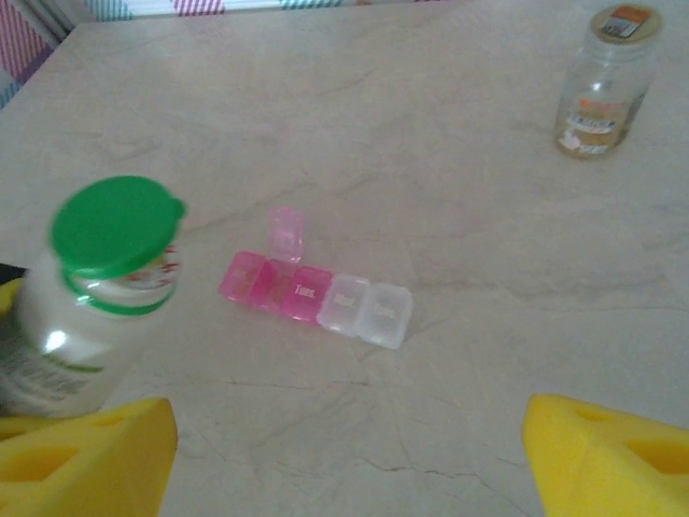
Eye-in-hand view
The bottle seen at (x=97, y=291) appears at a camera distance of 13.4 centimeters.
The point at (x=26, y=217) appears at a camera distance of 46.4 centimeters.
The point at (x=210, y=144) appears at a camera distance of 44.3 centimeters.
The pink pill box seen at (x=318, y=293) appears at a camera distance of 29.7 centimeters.
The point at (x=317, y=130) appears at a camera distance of 41.2 centimeters.
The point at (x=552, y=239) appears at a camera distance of 29.7 centimeters.
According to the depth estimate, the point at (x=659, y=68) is 34.6 centimeters from the camera.
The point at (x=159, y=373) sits 32.5 centimeters from the camera.
